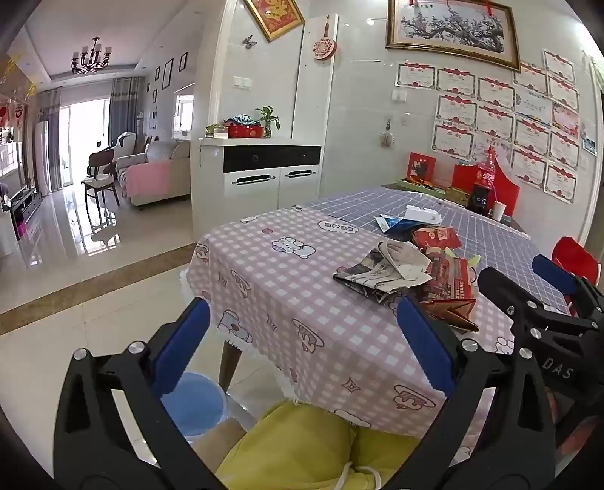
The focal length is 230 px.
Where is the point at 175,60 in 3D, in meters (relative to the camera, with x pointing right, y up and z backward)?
(-2.063, 2.776, -2.540)

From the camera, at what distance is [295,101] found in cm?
177.3

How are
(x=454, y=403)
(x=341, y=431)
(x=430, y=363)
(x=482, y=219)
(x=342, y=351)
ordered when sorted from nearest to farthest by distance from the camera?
(x=454, y=403)
(x=430, y=363)
(x=342, y=351)
(x=341, y=431)
(x=482, y=219)

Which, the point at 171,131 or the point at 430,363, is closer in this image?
the point at 430,363

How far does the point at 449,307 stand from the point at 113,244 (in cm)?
231.2

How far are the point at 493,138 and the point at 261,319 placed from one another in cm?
152.8

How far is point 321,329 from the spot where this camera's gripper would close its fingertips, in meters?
0.15

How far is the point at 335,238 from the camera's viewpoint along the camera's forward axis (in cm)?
48.5

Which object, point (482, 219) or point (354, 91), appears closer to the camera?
point (482, 219)

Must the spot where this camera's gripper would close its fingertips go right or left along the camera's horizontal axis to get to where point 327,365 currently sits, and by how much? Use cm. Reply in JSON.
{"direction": "right", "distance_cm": 2.9}

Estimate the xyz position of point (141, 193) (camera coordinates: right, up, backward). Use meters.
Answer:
(-1.885, 0.454, -2.214)

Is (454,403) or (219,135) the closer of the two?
(454,403)

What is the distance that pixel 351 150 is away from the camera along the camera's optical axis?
5.339ft

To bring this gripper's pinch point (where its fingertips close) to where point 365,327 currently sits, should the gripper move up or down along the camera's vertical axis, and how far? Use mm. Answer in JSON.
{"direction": "down", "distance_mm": 80}

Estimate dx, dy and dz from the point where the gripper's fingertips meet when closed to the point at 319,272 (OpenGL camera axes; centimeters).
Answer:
(2.6, -2.8, -23.2)

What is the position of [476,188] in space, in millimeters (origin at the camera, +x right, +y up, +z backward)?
(855, 219, -906)

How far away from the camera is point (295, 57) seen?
157.2 centimetres

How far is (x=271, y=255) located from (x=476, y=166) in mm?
1172

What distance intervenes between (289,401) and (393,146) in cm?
153.2

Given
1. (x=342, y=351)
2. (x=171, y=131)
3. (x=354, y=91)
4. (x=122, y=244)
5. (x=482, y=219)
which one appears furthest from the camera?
(x=171, y=131)

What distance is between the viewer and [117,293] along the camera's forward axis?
108.0 centimetres

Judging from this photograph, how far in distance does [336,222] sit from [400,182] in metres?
0.83

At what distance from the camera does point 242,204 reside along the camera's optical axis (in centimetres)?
135.5

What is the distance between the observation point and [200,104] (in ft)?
4.28

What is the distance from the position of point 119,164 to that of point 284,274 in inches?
162.39

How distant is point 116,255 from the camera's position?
143.5 centimetres

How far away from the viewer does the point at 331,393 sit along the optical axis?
0.26 meters
